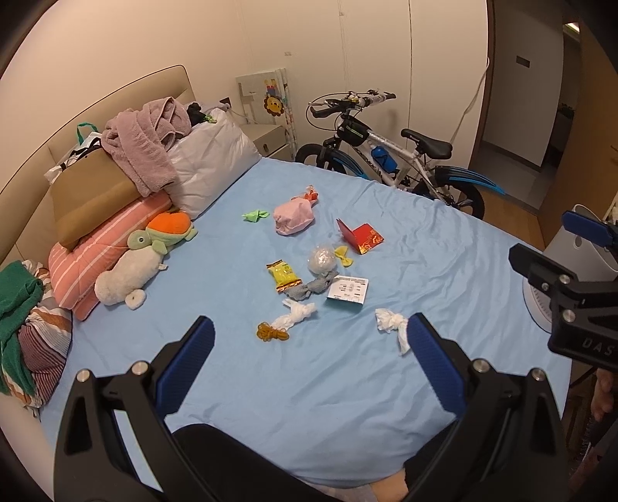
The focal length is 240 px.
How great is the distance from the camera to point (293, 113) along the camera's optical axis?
4.986ft

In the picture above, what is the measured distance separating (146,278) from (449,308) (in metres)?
0.890

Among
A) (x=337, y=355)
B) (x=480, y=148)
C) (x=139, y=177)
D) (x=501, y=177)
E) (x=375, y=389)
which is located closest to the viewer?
(x=375, y=389)

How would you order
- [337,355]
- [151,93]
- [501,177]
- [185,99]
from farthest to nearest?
[501,177] > [185,99] > [151,93] > [337,355]

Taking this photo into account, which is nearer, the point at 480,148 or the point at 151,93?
the point at 151,93

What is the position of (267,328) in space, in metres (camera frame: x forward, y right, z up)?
(0.519, -0.098, -0.179)

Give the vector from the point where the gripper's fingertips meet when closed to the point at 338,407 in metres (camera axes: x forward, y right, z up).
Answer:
(0.266, 0.056, -0.279)

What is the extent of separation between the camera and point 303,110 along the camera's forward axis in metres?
1.462

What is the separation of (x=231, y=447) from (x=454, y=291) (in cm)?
63.0

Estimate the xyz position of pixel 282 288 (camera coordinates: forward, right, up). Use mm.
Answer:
(592, -71, -94)

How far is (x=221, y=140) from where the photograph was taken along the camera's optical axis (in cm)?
85.3

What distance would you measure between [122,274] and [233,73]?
61.23 inches

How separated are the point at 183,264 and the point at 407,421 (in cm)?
76.1

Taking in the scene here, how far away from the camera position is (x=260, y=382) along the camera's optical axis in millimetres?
445

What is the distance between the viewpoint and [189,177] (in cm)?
78.0

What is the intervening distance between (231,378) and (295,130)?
5.467 ft

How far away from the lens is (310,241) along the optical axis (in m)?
0.703

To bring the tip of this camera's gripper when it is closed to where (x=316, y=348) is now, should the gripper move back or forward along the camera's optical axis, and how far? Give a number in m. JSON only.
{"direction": "forward", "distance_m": 0.358}

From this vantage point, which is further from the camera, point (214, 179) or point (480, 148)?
point (480, 148)

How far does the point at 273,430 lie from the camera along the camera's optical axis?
0.374m

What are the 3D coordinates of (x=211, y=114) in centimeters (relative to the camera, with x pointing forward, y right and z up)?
(85.2, -43.5, 59.7)

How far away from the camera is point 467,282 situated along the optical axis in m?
0.540

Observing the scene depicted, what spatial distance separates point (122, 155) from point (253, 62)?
49.96 inches

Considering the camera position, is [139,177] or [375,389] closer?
[375,389]

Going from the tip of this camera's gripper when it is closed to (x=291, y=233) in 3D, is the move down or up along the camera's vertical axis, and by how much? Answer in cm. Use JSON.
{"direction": "up", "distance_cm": 8.8}

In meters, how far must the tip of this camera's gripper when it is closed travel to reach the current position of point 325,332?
0.410

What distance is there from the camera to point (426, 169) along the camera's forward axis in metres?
1.043
